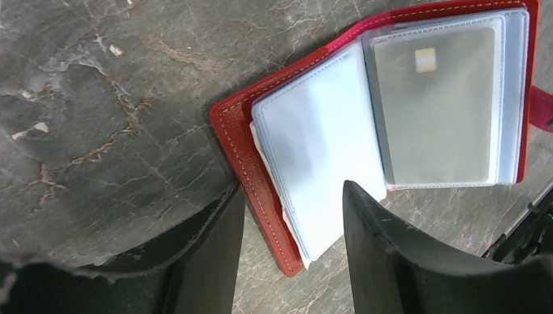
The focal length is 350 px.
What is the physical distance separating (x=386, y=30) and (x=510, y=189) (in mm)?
272

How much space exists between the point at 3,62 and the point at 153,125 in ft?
0.144

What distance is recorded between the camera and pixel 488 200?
12.32 inches

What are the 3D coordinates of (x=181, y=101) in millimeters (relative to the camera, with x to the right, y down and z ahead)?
(-34, -20, 127)

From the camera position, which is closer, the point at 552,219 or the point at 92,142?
the point at 92,142

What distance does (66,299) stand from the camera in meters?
0.041

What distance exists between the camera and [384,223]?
0.314 ft

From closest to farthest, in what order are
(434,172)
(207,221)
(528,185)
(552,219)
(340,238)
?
(207,221)
(434,172)
(340,238)
(528,185)
(552,219)

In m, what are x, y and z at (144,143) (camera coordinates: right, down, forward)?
(-0.046, -0.005, 0.125)

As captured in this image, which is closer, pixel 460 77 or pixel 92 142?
pixel 92 142

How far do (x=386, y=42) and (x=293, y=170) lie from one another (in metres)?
0.070

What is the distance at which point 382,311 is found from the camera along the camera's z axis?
79mm

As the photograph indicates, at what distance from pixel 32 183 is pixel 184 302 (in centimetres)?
7.2

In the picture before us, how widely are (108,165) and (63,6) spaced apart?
0.164 ft

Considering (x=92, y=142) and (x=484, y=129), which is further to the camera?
(x=484, y=129)

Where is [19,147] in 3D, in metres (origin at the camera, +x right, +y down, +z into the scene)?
(-0.075, -0.003, 0.106)

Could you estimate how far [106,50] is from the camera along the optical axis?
0.109m

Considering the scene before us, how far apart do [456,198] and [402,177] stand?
0.373 feet

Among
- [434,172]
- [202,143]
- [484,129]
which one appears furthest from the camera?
[434,172]

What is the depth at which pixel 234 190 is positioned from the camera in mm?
133

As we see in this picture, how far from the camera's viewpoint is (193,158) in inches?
5.41

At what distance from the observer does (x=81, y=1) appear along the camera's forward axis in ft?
0.333

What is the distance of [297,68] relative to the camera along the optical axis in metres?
0.145
